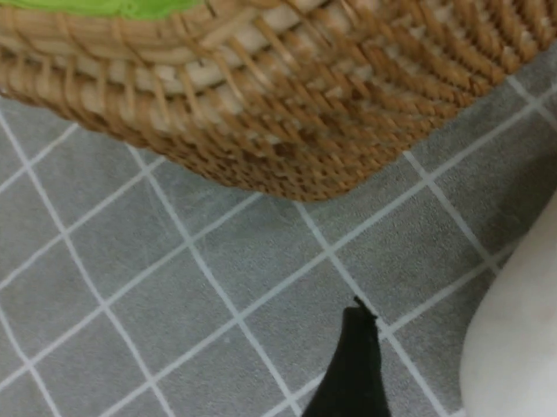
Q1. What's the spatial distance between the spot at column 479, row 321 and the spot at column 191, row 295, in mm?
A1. 114 millimetres

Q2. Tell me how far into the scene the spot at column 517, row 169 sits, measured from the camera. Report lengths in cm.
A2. 18.6 centimetres

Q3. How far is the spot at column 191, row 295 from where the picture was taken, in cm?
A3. 21.8 centimetres

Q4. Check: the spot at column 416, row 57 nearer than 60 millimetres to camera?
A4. no

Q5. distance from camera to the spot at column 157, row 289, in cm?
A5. 22.3 centimetres

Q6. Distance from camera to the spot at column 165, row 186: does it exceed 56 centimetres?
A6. no

